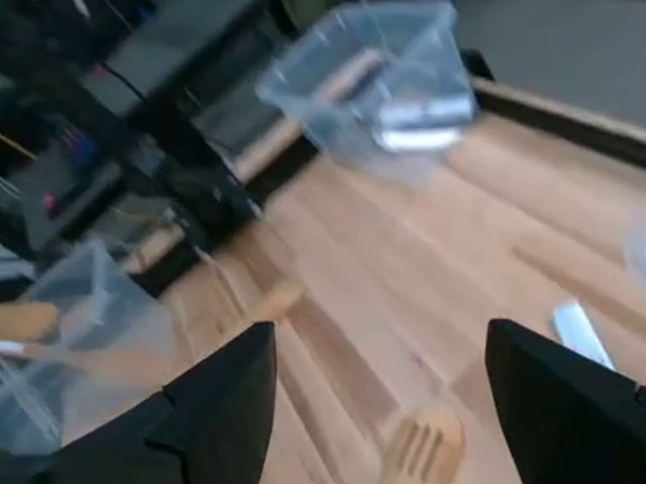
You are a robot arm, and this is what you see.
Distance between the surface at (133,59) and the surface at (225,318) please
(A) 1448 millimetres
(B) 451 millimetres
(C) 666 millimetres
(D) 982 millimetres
(D)
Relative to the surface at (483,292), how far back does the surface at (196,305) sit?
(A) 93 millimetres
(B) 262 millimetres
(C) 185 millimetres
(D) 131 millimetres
(B)
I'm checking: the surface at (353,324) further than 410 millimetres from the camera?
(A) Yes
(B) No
(A)
